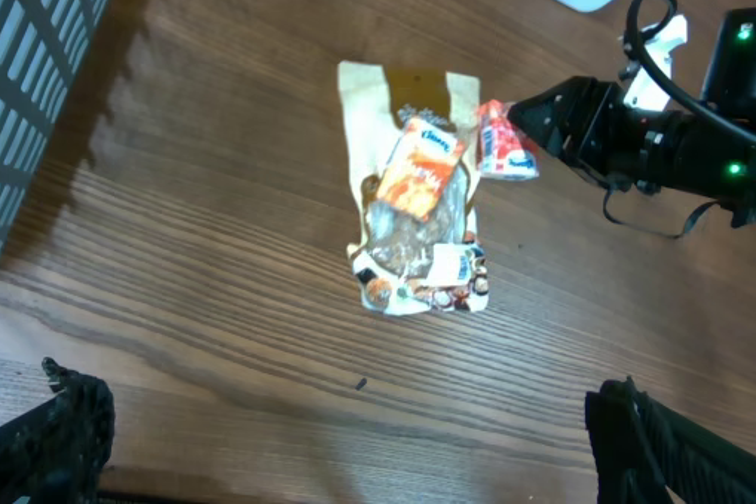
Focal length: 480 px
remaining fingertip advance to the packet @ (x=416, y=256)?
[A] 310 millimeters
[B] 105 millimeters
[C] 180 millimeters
A
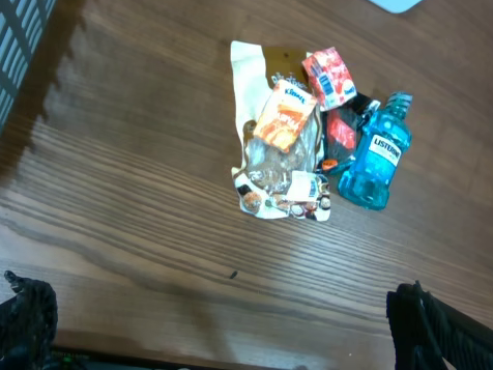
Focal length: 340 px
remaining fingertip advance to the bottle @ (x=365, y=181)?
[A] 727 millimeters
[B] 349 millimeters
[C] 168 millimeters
B
